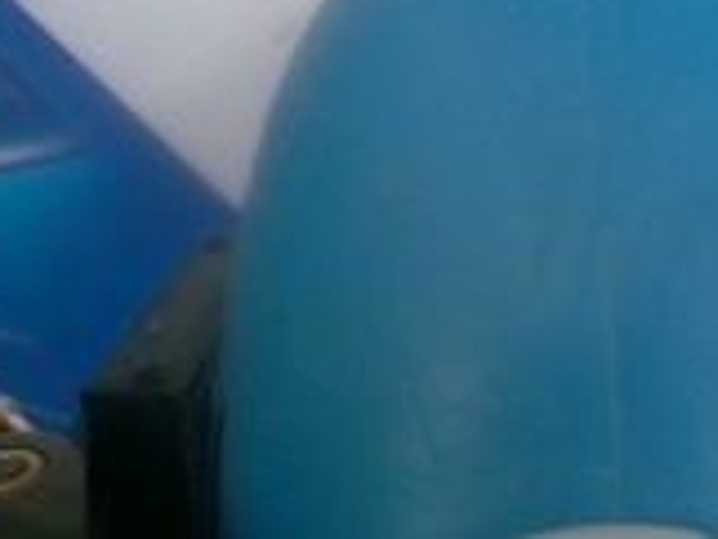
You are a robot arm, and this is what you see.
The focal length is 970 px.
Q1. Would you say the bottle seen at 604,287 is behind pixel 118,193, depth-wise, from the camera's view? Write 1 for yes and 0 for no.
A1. 0

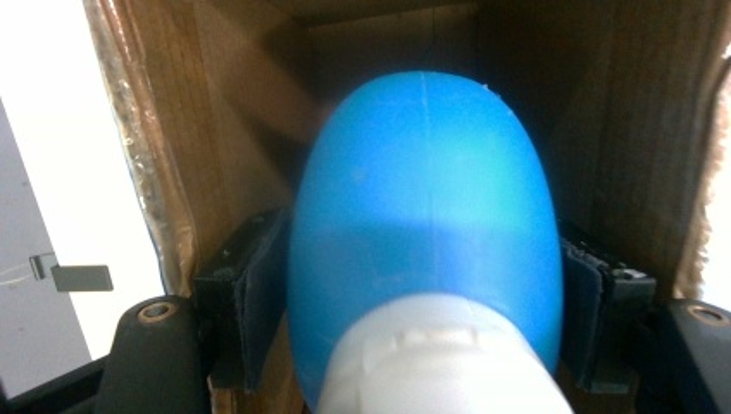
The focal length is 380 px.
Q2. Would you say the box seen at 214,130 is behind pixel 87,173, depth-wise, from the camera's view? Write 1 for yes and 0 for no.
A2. 0

